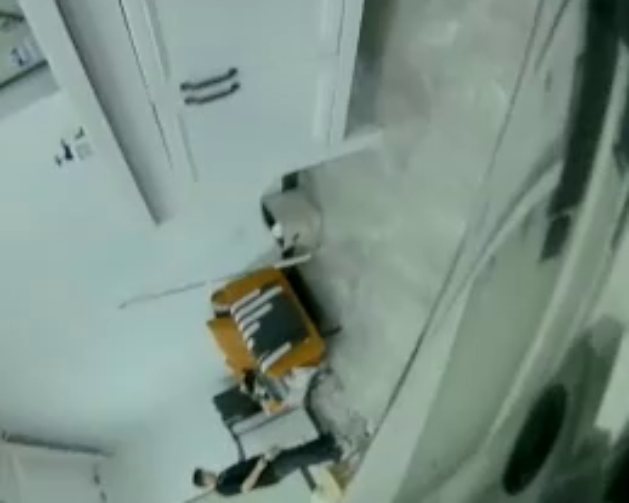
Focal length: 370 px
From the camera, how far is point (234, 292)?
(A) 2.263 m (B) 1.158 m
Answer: (A) 2.263 m
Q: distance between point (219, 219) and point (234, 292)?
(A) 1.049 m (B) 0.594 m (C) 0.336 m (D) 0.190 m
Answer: (B) 0.594 m
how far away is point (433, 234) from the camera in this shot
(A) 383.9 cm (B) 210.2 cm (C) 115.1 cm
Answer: (C) 115.1 cm
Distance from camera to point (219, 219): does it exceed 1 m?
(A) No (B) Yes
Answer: (B) Yes
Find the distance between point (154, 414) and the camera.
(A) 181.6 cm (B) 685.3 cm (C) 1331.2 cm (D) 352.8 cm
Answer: (D) 352.8 cm
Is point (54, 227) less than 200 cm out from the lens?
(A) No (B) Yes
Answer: (B) Yes
